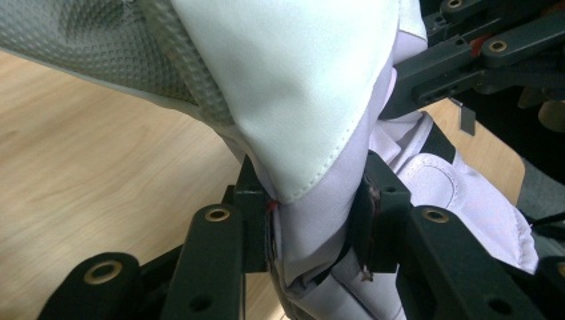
I want to know how far the grey dimpled palm fabric near (85, 46) is from the camera.
A. 8.5 centimetres B. 15.3 centimetres C. 27.8 centimetres D. 50.3 centimetres
A. 8.5 centimetres

From where the camera sits, does pixel (211, 48) lie nearer than pixel (216, 174)?
A. Yes B. No
A. Yes

Give me the range from the camera to pixel (427, 27).
A. 12.7 centimetres B. 6.2 centimetres C. 8.9 centimetres
A. 12.7 centimetres

i need the depth for pixel (235, 176)
A. 16.1 centimetres B. 26.1 centimetres
B. 26.1 centimetres

What depth would a depth sensor at the camera report for pixel (307, 98)?
A. 4.4 centimetres B. 10.0 centimetres C. 6.6 centimetres
C. 6.6 centimetres

